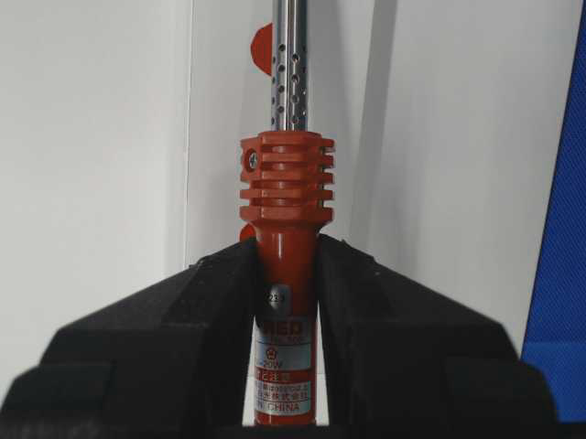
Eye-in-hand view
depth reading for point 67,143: 20.2 cm
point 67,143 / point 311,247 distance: 10.2 cm
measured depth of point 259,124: 19.3 cm
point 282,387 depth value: 14.8 cm
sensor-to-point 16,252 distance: 20.9 cm
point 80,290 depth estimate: 21.6 cm
